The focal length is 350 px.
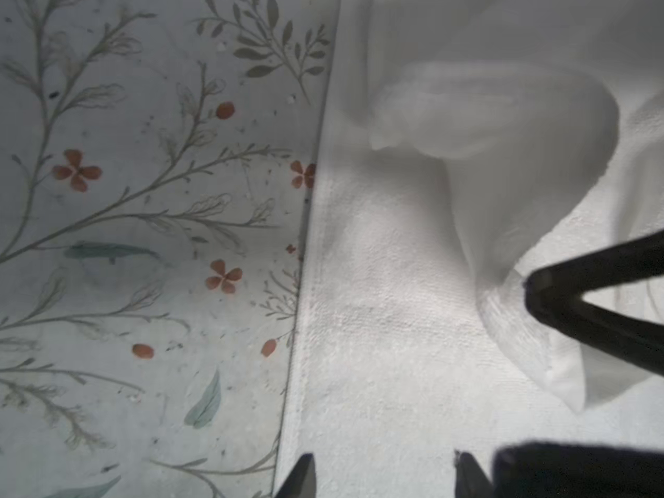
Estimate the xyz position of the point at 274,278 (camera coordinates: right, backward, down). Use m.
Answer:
(-0.025, -0.166, 0.013)

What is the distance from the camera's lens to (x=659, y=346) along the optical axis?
0.092m

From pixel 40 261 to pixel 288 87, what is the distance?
114 millimetres

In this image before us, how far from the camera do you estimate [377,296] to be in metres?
0.176

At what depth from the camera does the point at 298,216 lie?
0.545ft

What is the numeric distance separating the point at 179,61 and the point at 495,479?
169 millimetres

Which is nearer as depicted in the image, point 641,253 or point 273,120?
point 641,253

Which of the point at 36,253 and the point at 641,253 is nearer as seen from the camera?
the point at 641,253

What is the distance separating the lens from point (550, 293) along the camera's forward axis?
10.2cm

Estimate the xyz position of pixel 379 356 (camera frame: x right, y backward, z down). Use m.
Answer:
(0.026, -0.177, 0.052)

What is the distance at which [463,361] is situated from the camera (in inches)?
7.37

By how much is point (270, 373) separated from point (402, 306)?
71mm

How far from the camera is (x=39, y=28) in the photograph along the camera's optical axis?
145mm

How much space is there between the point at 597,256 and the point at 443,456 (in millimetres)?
147

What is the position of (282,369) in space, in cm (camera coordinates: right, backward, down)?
(-2.2, -16.9, 5.4)

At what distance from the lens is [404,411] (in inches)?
7.19

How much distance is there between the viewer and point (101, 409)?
15.6 centimetres

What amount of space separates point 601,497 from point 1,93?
202mm

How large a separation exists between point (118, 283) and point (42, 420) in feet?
0.186

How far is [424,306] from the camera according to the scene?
181mm
